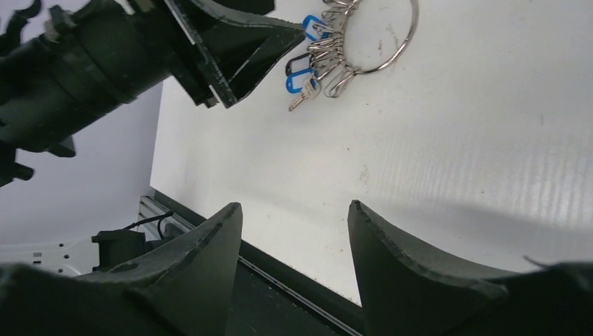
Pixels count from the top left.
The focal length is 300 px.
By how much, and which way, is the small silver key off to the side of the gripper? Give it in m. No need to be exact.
0.02 m right

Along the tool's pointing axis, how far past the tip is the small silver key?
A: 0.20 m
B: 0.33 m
A: 0.20 m

